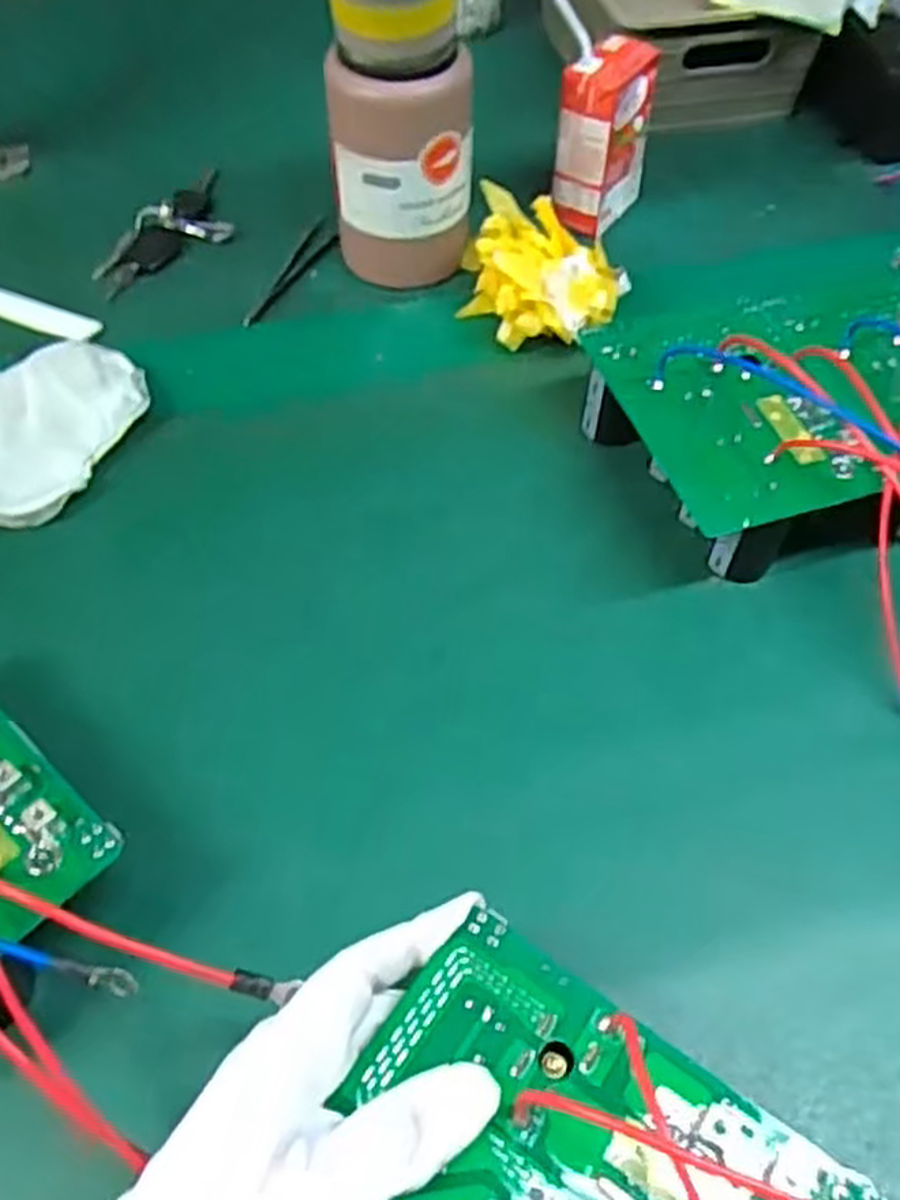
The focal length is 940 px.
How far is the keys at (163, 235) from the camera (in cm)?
67.1
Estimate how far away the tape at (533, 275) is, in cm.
60.4
